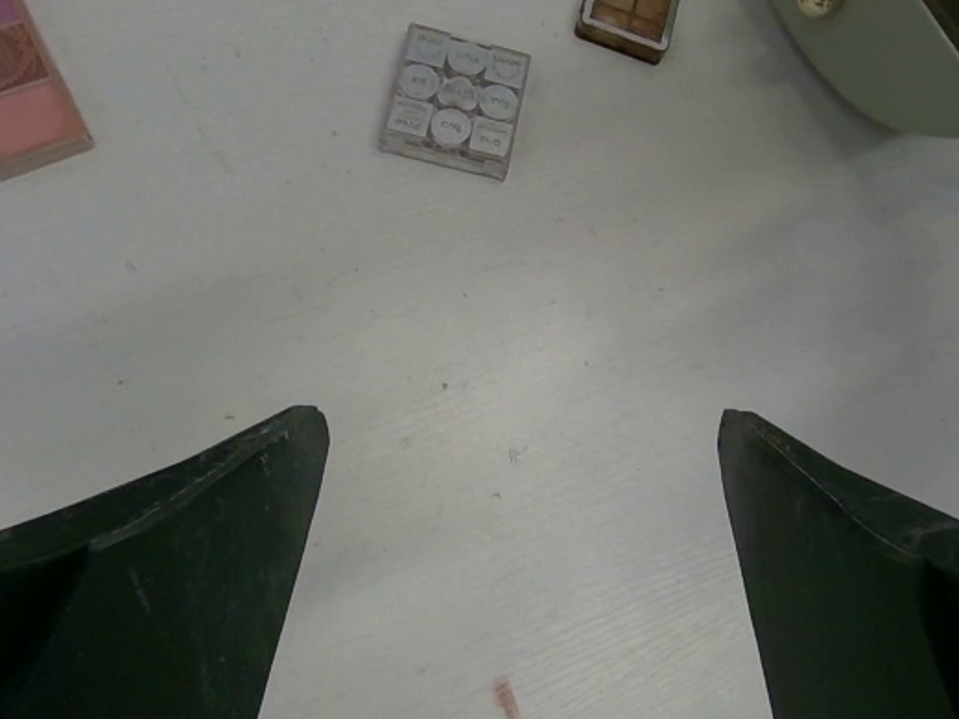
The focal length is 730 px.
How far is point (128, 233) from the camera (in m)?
0.32
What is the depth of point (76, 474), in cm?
29.6
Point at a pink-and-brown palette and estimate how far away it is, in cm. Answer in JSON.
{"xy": [28, 126], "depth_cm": 32.1}
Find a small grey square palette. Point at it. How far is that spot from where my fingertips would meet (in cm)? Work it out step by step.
Where the fingertips would meet: pixel (518, 426), depth ≈ 14.9 cm
Small grey square palette: pixel (458, 93), depth ≈ 36.5 cm
Forward = object depth - fingertip depth = 36.5 - 14.9 = 21.6 cm
Right of the fingertips ≈ -3.8 cm
Down from the fingertips ≈ -14.4 cm
Total distance = √(forward² + right² + down²) = √(21.6² + (-3.8)² + (-14.4)²) = 26.2 cm
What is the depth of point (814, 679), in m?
0.10
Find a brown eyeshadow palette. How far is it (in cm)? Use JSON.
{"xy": [629, 4], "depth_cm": 40.5}
